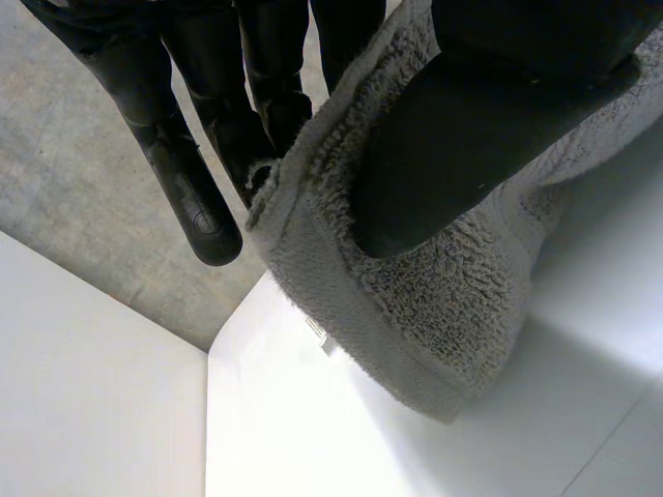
1. How much distance separates the camera from the table at (311, 435)?
295 millimetres
2. What's the camera depth reading for pixel (88, 481)?
307 millimetres
3. For this image, is pixel (78, 470) less than 240 millimetres away from the camera?
No
4. Distance of pixel (88, 481) relative to the table at (311, 435)?
176 millimetres
5. Which has more distance from the camera: pixel (409, 410) or pixel (206, 375)?
Pixel (206, 375)
6. What's the camera's distance to pixel (139, 194)?
585 millimetres
